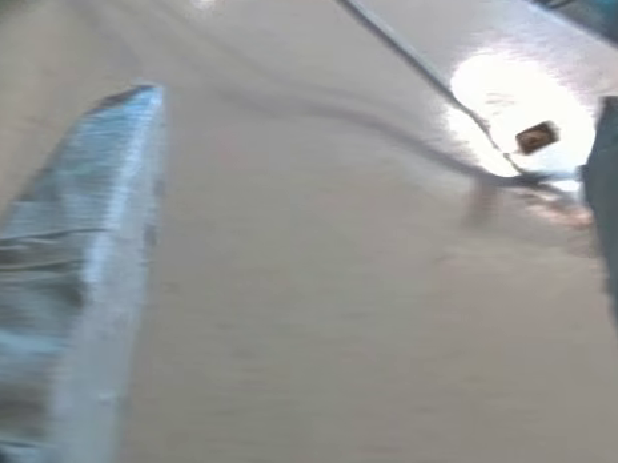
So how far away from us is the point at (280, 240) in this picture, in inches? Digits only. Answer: 17.1
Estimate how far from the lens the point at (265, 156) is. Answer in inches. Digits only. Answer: 18.8
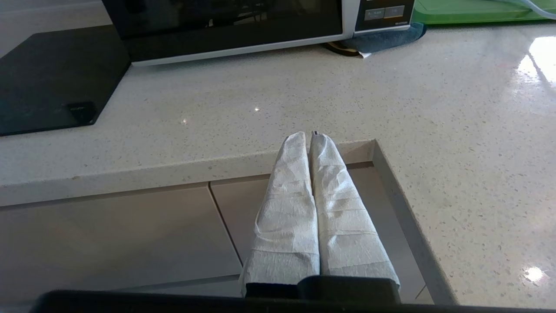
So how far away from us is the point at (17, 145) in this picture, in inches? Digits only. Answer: 15.5
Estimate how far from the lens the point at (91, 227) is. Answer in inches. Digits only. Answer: 15.6
